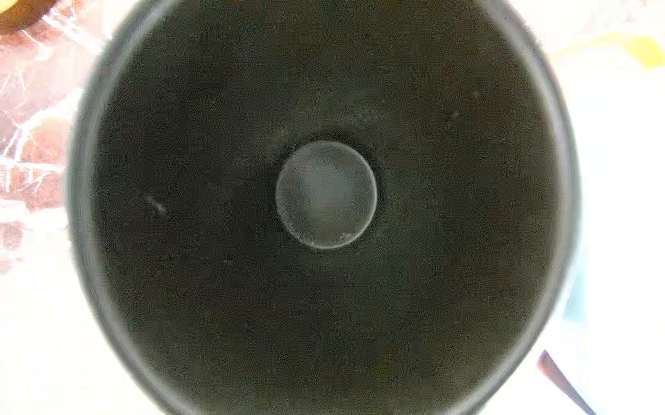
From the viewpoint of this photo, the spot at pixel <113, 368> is 15.9 cm away.
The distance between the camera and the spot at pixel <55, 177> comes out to 14.0 cm.
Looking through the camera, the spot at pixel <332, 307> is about 8.8 cm away.
